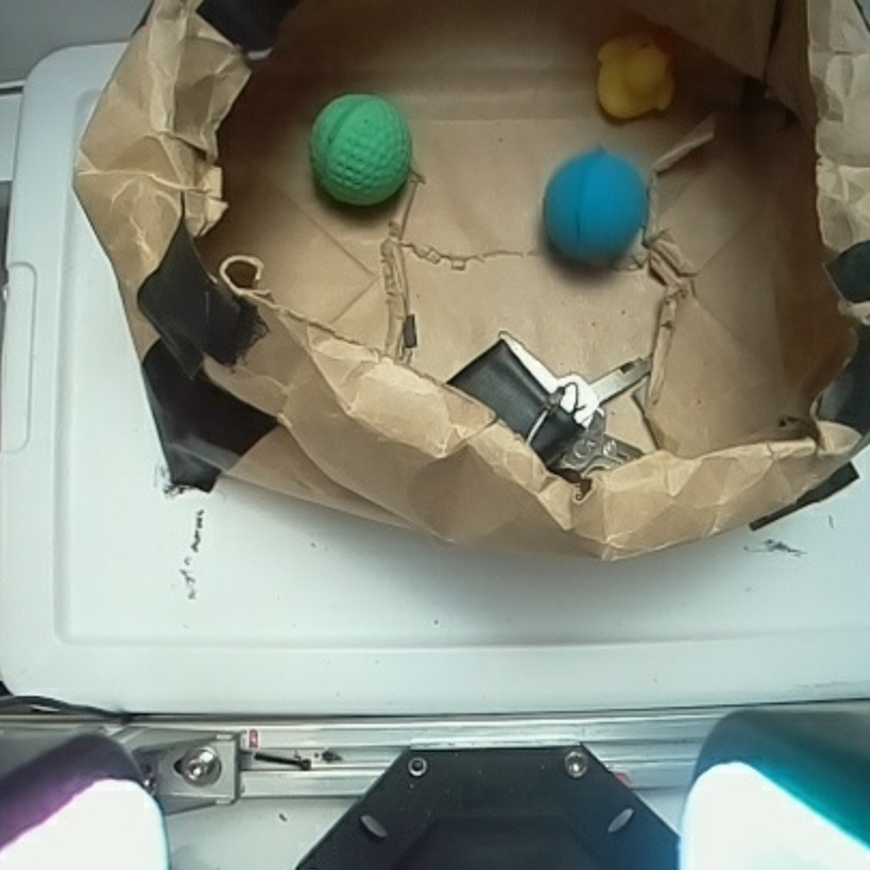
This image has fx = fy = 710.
width check, the blue ball vs 2 inches: is it wider
Nope

Give me the range from the camera to the blue ball.
Estimated at 10.7 inches.

